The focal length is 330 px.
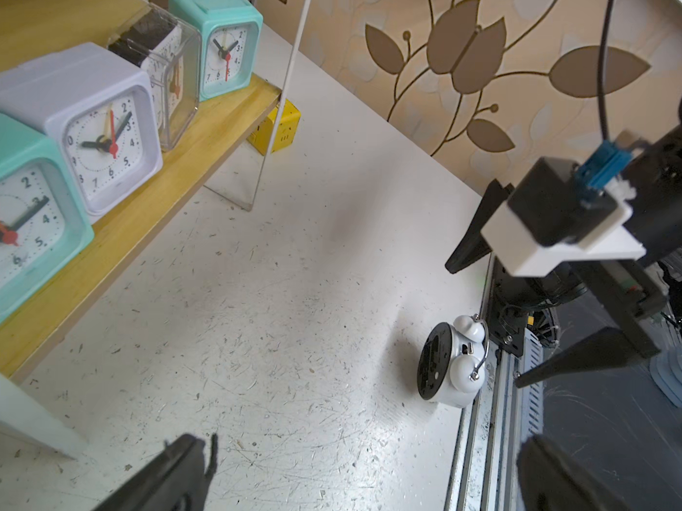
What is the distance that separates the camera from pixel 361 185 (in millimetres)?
558

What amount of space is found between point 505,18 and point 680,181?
0.57 meters

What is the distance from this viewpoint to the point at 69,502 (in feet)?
0.78

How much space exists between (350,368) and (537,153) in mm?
617

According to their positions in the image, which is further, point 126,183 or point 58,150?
point 126,183

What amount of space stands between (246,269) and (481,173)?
2.017ft

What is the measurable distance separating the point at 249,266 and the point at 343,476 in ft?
0.77

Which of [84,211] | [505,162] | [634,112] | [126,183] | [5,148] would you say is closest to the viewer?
[5,148]

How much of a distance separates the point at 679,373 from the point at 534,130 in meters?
0.52

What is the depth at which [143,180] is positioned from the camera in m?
0.20

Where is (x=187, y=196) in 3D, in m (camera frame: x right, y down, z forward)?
(-0.099, -0.036, 0.223)

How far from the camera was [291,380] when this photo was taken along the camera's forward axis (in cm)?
33.9

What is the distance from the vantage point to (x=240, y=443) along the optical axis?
29.4 cm

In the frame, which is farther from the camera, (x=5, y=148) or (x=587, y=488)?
(x=5, y=148)

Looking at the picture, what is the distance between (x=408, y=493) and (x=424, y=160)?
56.7 centimetres

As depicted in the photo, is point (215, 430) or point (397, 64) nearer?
point (215, 430)

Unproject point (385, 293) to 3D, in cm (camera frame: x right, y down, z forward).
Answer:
(6.5, 5.0, 45.2)

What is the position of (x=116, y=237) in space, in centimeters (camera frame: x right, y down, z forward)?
(-11.9, -0.9, 18.5)

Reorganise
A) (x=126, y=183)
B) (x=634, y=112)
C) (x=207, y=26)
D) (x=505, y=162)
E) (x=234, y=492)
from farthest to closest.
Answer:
1. (x=505, y=162)
2. (x=634, y=112)
3. (x=234, y=492)
4. (x=207, y=26)
5. (x=126, y=183)

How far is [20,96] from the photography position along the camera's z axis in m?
0.14

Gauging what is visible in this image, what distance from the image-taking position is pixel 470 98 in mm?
685

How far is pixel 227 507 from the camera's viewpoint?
0.27 meters

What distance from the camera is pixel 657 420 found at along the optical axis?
21.17 inches
